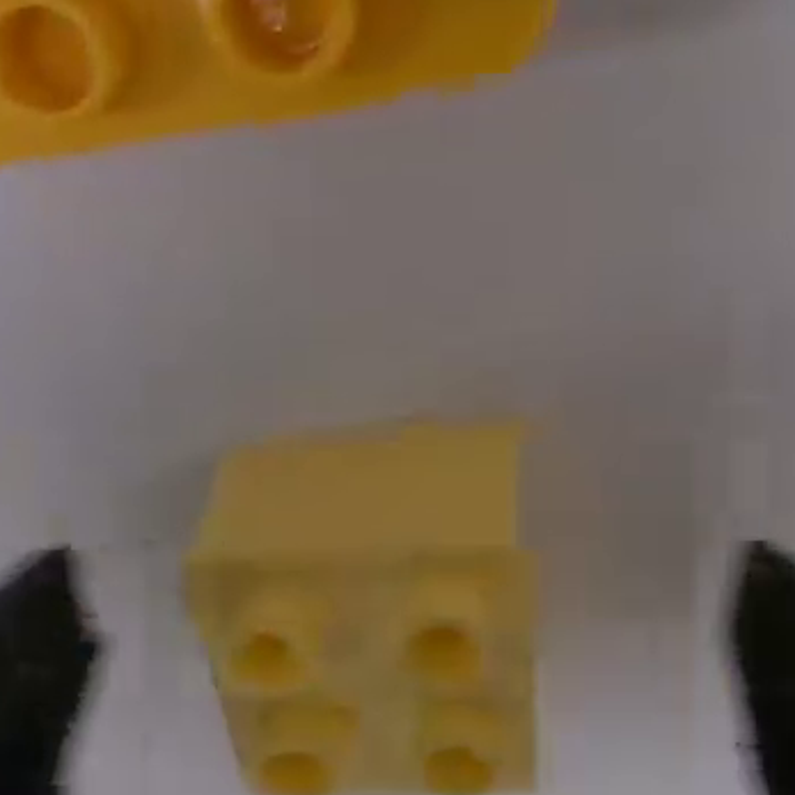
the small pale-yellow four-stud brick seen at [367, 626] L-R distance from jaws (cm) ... left 0.4
